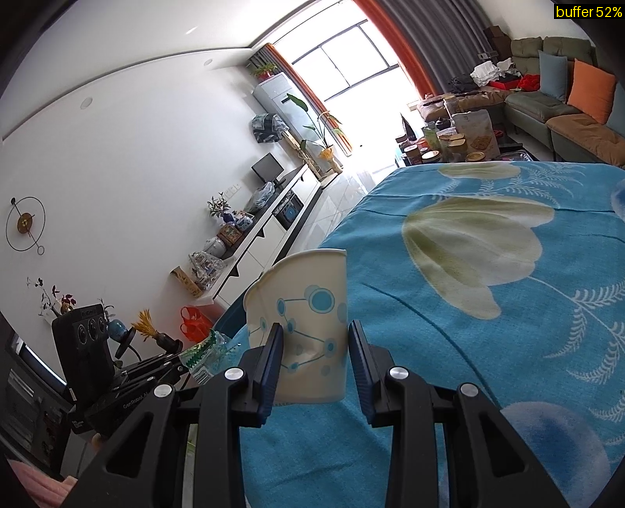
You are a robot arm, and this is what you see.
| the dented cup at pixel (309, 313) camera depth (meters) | 0.11 |
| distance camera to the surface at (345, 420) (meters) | 0.14 |
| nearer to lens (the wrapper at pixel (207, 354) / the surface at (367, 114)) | wrapper at pixel (207, 354) |
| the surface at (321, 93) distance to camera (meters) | 3.08 |
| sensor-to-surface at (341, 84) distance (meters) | 3.07 |
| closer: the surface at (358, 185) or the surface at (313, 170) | surface at (358, 185) |
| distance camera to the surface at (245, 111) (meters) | 2.51 |
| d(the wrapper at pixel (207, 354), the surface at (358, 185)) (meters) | 2.49 |
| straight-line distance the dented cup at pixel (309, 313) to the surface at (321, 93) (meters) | 4.12 |
